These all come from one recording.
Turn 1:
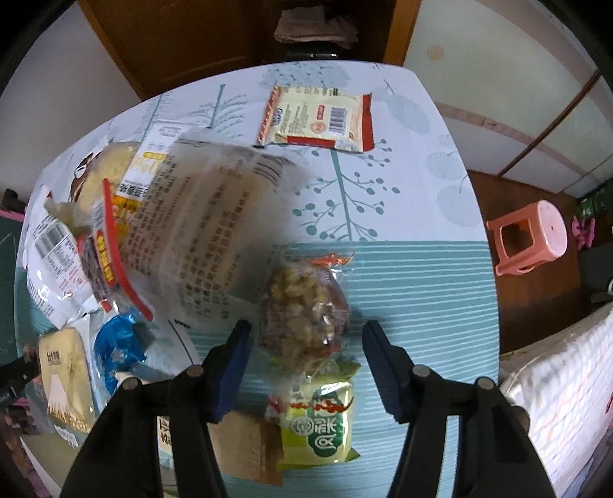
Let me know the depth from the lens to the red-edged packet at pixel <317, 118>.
0.146 m.
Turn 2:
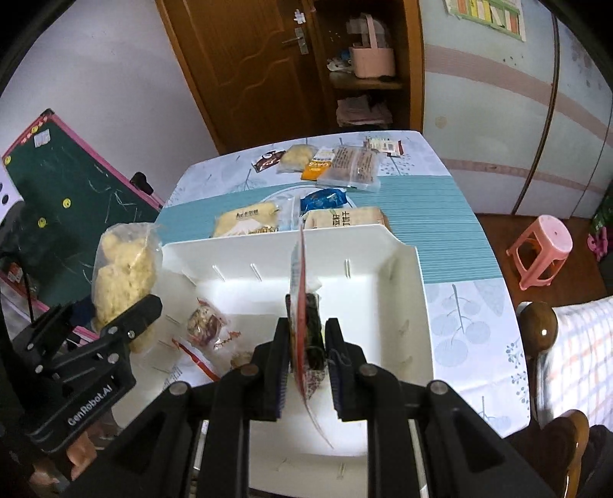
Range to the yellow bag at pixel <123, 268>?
0.126 m.
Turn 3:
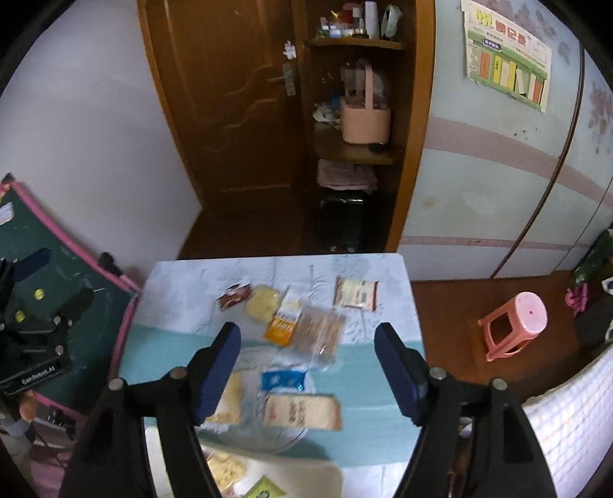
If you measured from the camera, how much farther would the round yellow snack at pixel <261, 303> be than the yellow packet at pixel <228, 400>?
0.109 m.
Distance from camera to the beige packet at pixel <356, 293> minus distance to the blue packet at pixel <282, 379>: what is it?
0.092 m.
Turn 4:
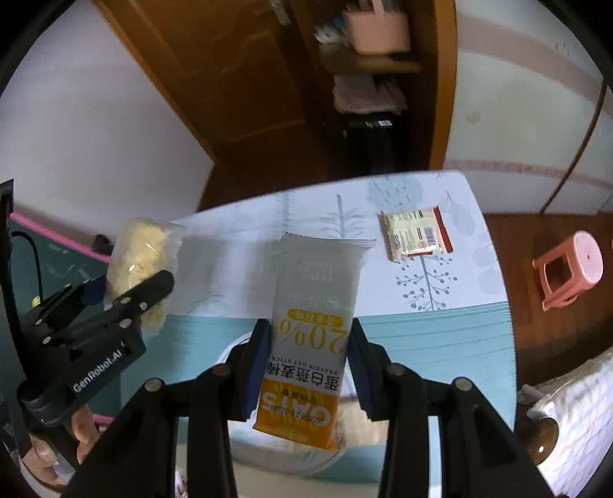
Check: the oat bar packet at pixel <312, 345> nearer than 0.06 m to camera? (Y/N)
N.
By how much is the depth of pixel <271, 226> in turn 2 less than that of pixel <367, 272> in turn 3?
0.166 m.
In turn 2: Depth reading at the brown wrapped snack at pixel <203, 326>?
0.265 m.
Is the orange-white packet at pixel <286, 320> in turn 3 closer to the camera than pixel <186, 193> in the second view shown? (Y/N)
Y.
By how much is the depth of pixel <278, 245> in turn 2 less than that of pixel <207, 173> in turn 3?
1.185 m.
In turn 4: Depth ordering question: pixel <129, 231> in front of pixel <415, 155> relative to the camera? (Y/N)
Y.
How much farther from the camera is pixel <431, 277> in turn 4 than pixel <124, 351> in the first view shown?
0.150 m.
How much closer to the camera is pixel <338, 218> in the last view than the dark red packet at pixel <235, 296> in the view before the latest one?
0.151 m.
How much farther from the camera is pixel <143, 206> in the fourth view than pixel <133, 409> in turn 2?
0.739 m.
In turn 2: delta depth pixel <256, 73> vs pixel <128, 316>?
0.976 m.
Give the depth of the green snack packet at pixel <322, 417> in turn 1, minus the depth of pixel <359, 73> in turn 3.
-0.476 m.
